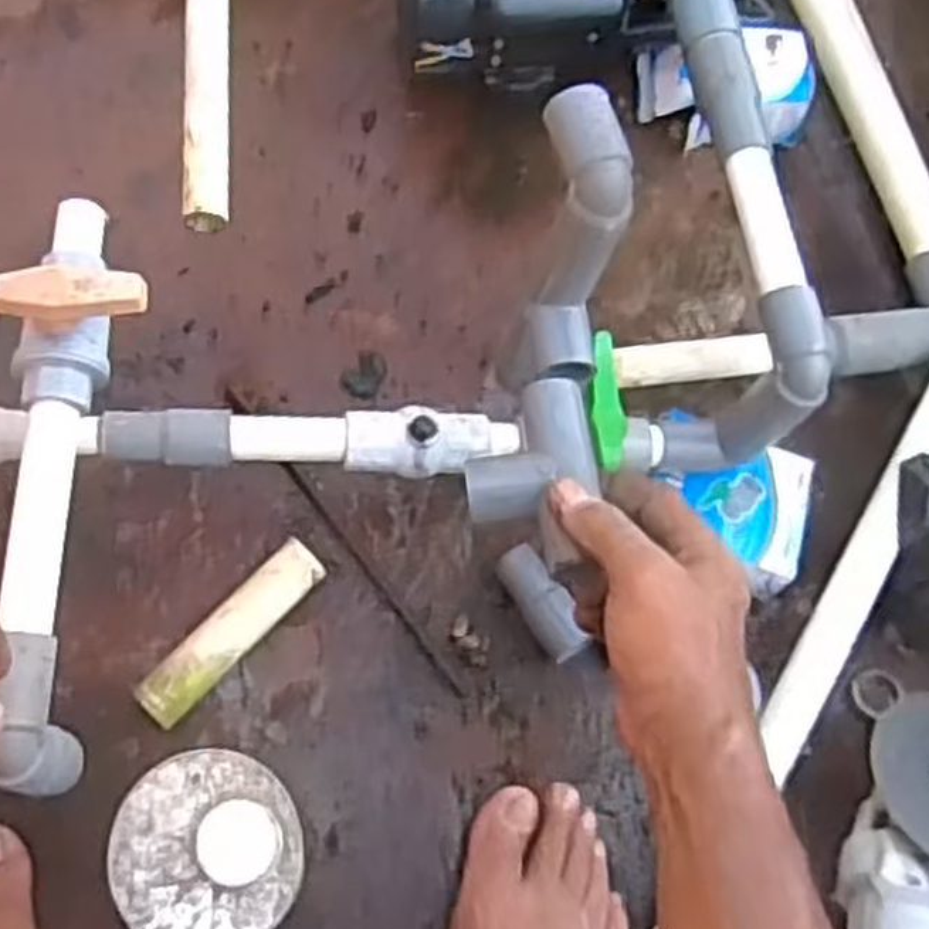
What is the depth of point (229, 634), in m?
0.701
